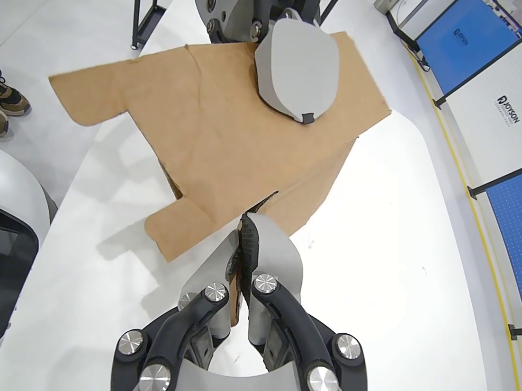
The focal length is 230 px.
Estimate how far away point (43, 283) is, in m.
0.161
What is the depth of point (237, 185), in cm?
12.2
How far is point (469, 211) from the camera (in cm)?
199.5
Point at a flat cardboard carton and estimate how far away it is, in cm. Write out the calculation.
Pixel: (223, 139)
Edge pixels: (208, 44), (246, 209)
Span in the image = sqrt((246 - 208)^2 + (209 - 44)^2) = 169 px
Actual span ≈ 9.3 cm
Depth = focal length * actual span / span in the image = 230 * 9.3 / 169 = 12.7 cm
